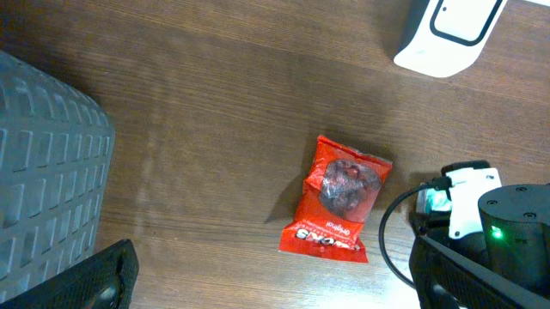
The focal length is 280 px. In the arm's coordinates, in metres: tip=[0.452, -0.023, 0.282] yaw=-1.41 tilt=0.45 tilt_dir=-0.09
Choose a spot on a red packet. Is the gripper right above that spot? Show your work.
Red packet: pixel (348, 172)
Where the gripper would land: (250, 175)
Gap right in the image ≈ 0.129 m
Gap up in the image ≈ 0.006 m
Image right, in the arm's axes = (cos(yaw), sin(yaw)) = (cos(-1.41), sin(-1.41)) = (0.160, -0.987)
Image up, in the arm's axes = (-sin(yaw), cos(yaw)) = (0.987, 0.160)
Move = gap right × image right + gap up × image up = 0.129 × (0.160, -0.987) + 0.006 × (0.987, 0.160) = (0.027, -0.126) m
Target = tip + move = (0.452, -0.023) + (0.027, -0.126) = (0.479, -0.149) m
Length of the move = √(0.027² + (-0.126)²) = 0.129 m
Lined up (within 0.02 m)? 0.129 ≥ 0.02, so no
